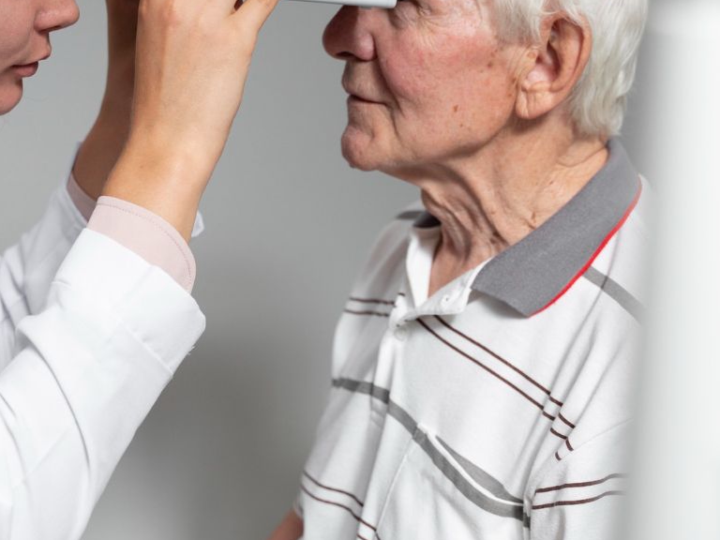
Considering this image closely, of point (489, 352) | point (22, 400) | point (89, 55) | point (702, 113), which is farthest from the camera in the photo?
point (89, 55)

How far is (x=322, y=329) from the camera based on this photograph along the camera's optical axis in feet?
6.93

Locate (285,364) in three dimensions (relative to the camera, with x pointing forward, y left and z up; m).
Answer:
(2.08, 0.12, -0.15)

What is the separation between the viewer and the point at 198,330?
0.99 m

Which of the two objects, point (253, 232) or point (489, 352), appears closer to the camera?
point (489, 352)

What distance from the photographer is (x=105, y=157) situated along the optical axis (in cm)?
133

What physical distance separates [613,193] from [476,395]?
215 millimetres

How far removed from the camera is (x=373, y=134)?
120 cm

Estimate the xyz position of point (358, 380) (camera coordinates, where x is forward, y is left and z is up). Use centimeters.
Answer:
(130, 0, -11)

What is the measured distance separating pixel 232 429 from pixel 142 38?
1166 mm

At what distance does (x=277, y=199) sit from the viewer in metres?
2.02

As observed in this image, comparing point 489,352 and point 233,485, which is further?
point 233,485

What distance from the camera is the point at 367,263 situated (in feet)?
4.67

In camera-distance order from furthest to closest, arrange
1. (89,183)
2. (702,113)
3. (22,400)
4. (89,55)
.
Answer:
(89,55) > (89,183) > (22,400) > (702,113)

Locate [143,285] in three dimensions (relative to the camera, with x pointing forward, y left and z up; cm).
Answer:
(93, 16, -1)

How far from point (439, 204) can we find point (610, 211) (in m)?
0.17

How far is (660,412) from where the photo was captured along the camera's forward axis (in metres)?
0.34

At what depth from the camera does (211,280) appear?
1.96 m

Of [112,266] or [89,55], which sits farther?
[89,55]

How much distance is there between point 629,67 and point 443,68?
0.59 ft

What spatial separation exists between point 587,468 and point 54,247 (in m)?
0.66

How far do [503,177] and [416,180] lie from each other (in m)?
0.09

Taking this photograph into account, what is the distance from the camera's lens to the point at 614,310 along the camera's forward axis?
108 cm
